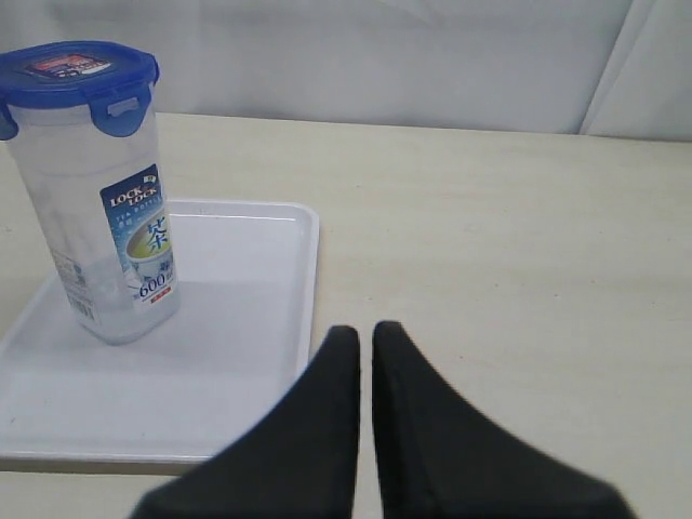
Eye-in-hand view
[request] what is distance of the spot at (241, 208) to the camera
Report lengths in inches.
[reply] The depth is 20.1 inches.
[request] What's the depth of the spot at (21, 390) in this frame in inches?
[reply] The depth is 13.1 inches.
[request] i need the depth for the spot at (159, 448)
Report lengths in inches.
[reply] Close to 12.0 inches.
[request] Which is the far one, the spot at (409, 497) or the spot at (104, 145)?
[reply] The spot at (104, 145) is deeper.
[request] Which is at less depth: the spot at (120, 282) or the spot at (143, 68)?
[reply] Should be the spot at (143, 68).
